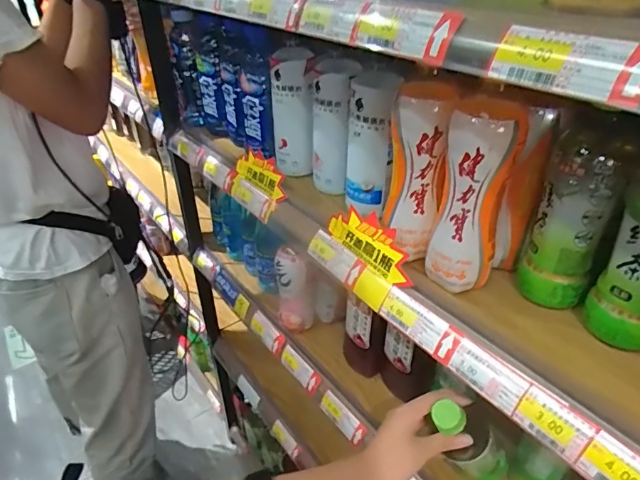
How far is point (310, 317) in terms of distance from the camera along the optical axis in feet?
2.702

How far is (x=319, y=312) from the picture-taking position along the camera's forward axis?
82.3cm

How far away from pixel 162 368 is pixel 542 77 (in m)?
1.719

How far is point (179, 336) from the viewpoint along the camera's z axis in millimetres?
1675

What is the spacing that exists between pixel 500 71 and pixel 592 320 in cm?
26.3

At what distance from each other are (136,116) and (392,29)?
2.765 feet

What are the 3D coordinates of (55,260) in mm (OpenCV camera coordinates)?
(-465, 36, 793)

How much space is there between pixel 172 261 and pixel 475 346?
4.293ft

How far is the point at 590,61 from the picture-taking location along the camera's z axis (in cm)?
26.1

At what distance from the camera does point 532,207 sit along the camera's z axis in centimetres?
46.7

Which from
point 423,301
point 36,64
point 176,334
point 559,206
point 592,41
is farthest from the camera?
point 176,334

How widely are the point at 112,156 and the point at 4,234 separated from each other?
29.44 inches

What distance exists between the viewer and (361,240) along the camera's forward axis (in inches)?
21.14

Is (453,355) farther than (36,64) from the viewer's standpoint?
No

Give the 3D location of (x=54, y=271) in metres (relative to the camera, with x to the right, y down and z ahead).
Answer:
(-0.469, 0.055, 0.794)

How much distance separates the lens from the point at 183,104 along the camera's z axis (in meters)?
0.910

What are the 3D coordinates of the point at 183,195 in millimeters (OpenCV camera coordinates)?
(-294, -97, 975)

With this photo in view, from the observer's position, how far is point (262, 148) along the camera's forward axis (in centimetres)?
74.5

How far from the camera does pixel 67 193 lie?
2.496 ft

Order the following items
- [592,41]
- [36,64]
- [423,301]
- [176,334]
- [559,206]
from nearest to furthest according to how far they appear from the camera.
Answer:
1. [592,41]
2. [559,206]
3. [423,301]
4. [36,64]
5. [176,334]

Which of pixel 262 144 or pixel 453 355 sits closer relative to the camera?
pixel 453 355

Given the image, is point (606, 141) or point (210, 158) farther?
point (210, 158)

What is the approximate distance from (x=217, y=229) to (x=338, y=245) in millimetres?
545
